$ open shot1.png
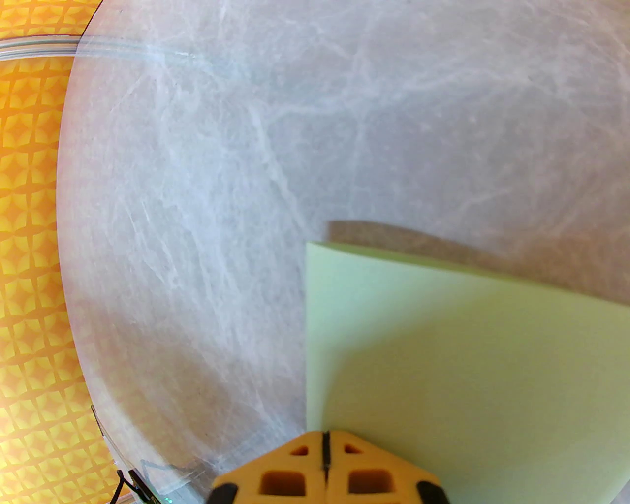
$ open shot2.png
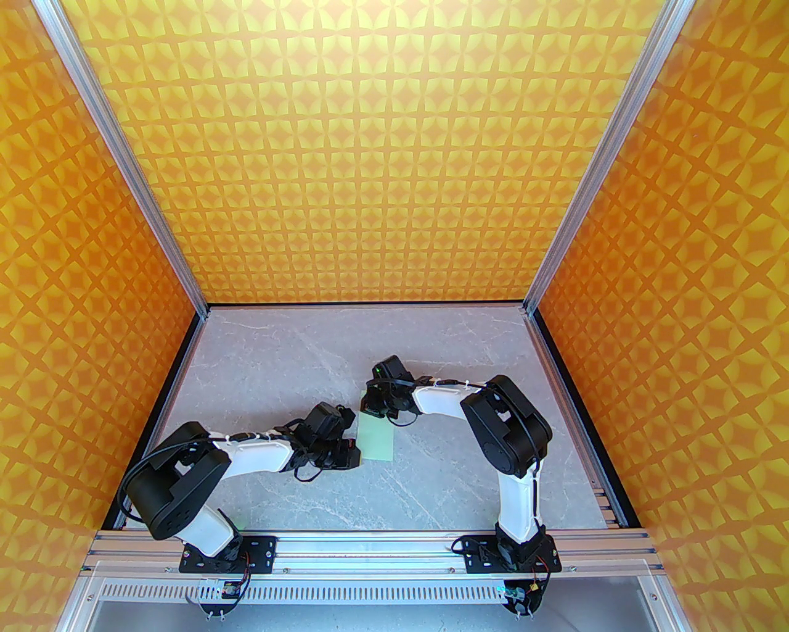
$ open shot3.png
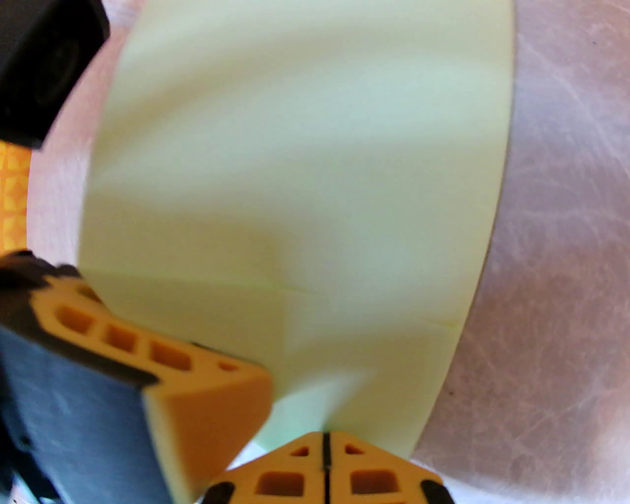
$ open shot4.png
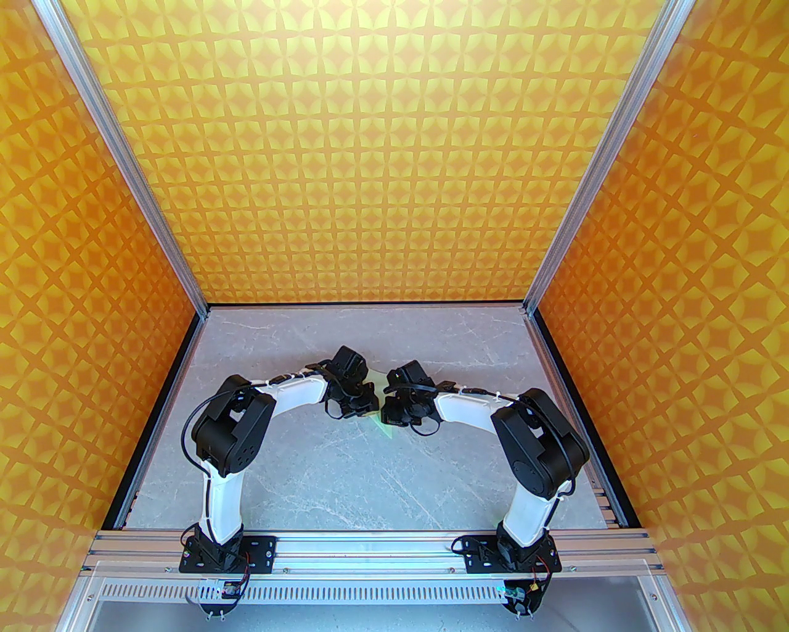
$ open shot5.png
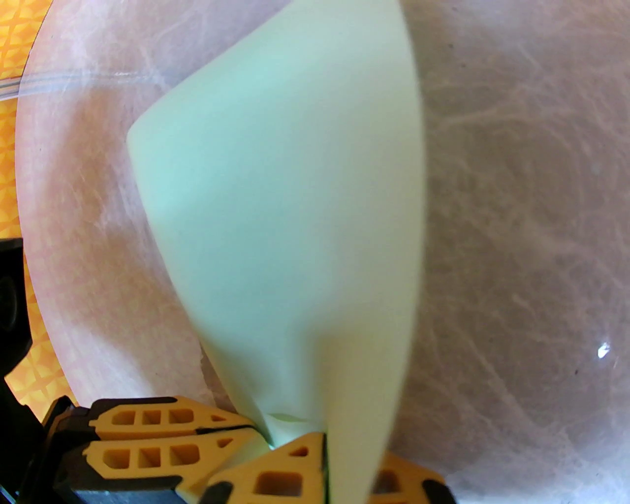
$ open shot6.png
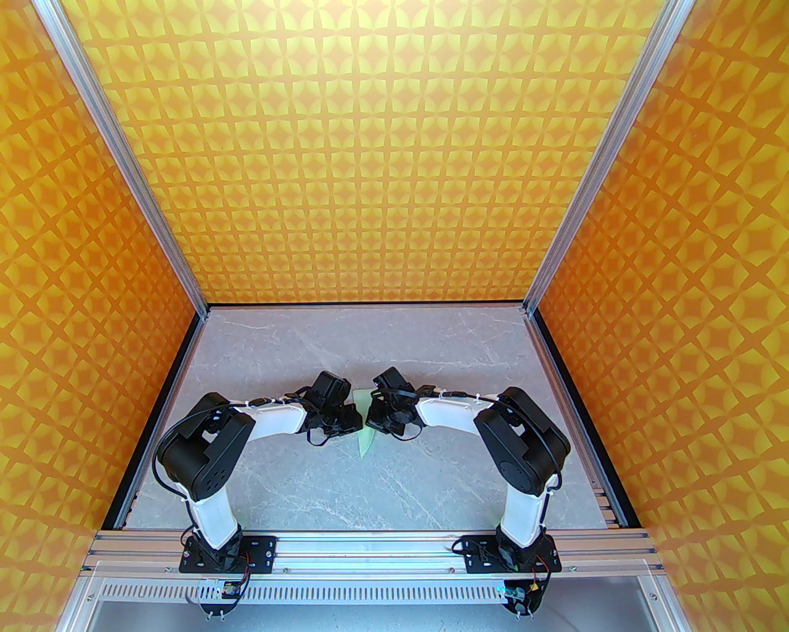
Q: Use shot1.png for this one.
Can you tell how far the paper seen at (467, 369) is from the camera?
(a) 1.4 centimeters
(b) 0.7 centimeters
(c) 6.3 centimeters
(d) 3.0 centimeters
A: c
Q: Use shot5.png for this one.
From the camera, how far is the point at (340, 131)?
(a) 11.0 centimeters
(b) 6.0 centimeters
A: b
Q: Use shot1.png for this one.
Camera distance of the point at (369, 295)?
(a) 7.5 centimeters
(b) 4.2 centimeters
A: a
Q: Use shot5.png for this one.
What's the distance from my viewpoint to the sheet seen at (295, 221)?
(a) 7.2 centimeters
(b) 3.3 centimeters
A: a
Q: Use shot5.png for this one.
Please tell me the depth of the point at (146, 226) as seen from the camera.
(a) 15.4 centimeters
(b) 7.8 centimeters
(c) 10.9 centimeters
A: c
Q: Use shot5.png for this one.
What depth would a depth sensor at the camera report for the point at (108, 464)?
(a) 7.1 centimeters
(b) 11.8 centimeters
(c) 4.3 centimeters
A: a
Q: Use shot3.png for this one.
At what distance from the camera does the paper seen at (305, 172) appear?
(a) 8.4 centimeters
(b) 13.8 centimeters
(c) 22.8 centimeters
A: a
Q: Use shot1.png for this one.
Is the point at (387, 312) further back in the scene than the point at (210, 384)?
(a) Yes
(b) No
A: b
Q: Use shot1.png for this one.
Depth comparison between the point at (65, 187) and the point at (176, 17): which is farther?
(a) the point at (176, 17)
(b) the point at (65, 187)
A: b
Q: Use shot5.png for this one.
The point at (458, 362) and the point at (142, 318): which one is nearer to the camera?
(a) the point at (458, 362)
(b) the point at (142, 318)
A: a
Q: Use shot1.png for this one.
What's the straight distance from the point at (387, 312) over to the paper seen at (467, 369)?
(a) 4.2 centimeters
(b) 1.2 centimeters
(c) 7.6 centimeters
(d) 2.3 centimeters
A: d
